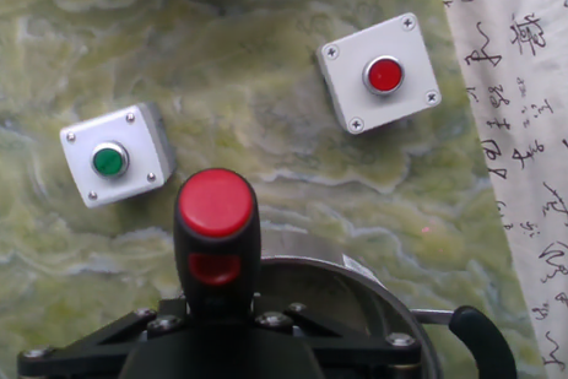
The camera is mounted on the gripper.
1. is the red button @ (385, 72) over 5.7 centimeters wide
no
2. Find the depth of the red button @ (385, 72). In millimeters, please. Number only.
414
